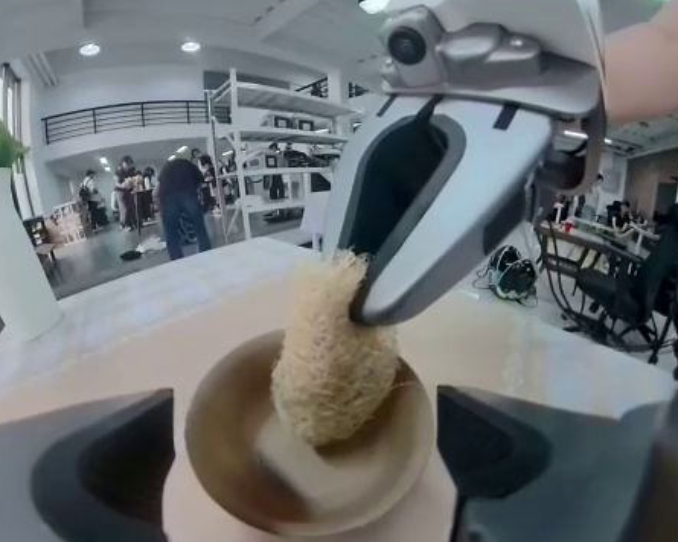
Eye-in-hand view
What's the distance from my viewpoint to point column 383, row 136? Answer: 0.118 m.
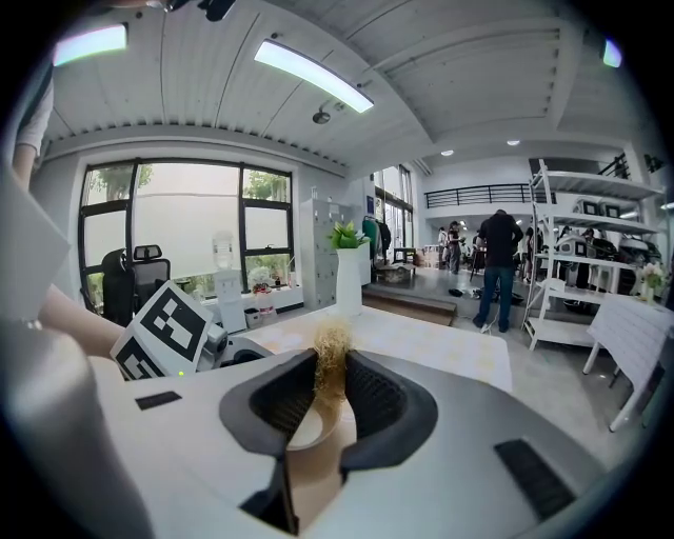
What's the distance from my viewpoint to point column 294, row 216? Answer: 2.728 m.
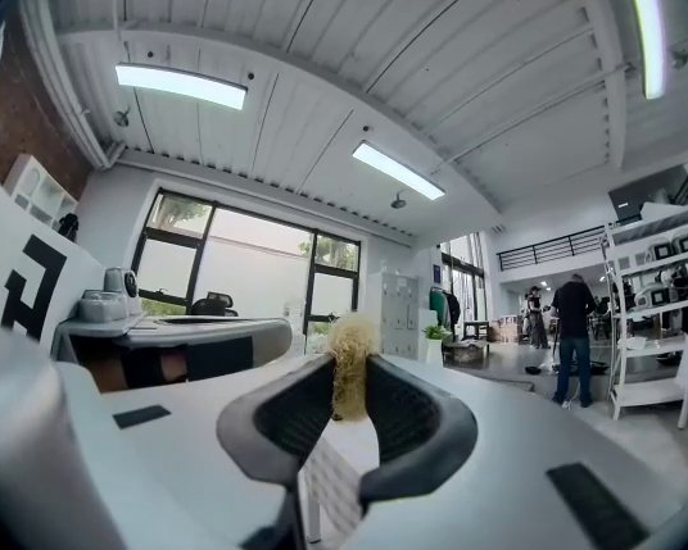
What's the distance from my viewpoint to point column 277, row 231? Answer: 2.996 m.
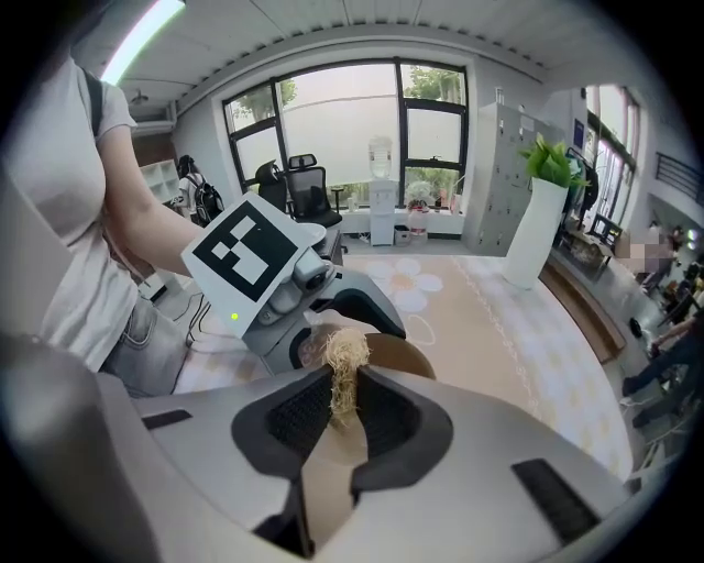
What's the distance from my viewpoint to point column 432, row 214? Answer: 2.049 m.
